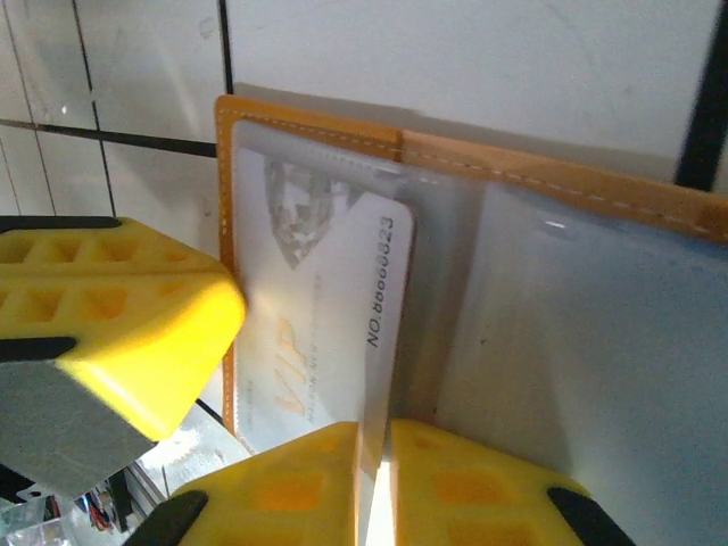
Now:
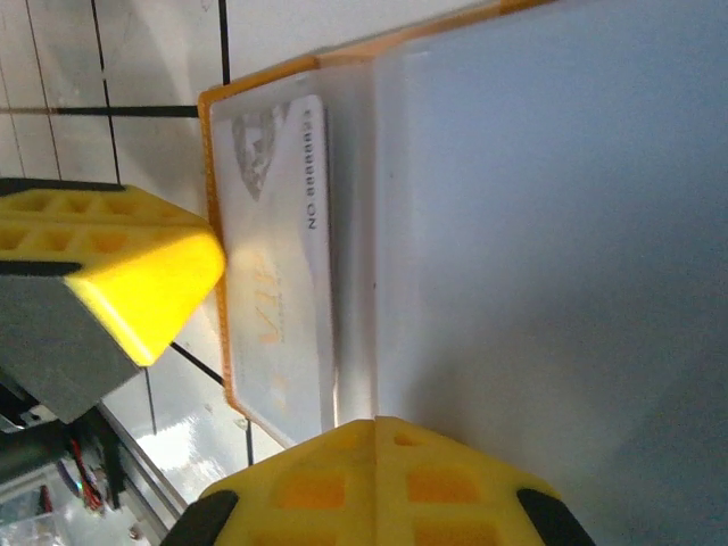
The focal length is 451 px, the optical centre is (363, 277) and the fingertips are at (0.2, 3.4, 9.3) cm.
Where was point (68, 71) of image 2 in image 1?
[53, 86]
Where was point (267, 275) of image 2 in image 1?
[298, 350]
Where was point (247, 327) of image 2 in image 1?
[261, 379]
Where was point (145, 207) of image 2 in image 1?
[147, 248]
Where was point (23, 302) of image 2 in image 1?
[7, 389]
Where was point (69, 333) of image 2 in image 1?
[69, 417]
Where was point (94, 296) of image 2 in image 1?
[97, 377]
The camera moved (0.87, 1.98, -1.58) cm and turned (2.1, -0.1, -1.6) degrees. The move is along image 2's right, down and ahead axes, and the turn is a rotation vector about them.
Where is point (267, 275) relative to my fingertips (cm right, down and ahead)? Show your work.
Match in image 1: (298, 350)
Lens distortion: small
With the camera's turn undone = (298, 350) rotated by (-2.1, 0.1, 1.6) degrees = (296, 365)
Parallax in y = 365 - 275 = 90 px
Pixels from centre = 365 - 277 = 88 px
Depth = (focal length * move down - pixels from centre * move ahead) / parallax = (451 * 1.98 - 88 * (-1.58)) / 90 = (892.98 - (-139.04)) / 90 = 1032.02 / 90 = 11.5 cm
Right of the camera = (x - centre x) * depth / focal length = (267 - 363) * 11.5 / 451 = -2.4 cm
Down from the camera = (y - centre y) * depth / focal length = (275 - 277) * 11.5 / 451 = -0.1 cm
Offset = (right, down, depth) - fingertips = (-2.4, -0.1, 11.5) - (0.2, 3.4, 9.3) = (-2.6, -3.5, 2.2) cm
Would the fingertips close on that exact spot? no
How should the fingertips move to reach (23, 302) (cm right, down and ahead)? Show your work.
Match in image 1: (7, 389)
Lens distortion: small
With the camera's turn undone = (7, 389) rotated by (-2.1, 0.1, 1.6) degrees = (2, 396)
Parallax in y = 396 - 302 = 94 px
Pixels from centre = 396 - 277 = 119 px
Depth = (focal length * move down - pixels from centre * move ahead) / parallax = (451 * 1.98 - 119 * (-1.58)) / 94 = (892.98 - (-188.02)) / 94 = 1081 / 94 = 11.5 cm
Right of the camera = (x - centre x) * depth / focal length = (23 - 363) * 11.5 / 451 = -8.7 cm
Down from the camera = (y - centre y) * depth / focal length = (302 - 277) * 11.5 / 451 = 0.6 cm
Offset = (right, down, depth) - fingertips = (-8.7, 0.6, 11.5) - (0.2, 3.4, 9.3) = (-8.9, -2.8, 2.2) cm
Would the fingertips close on that exact spot? no
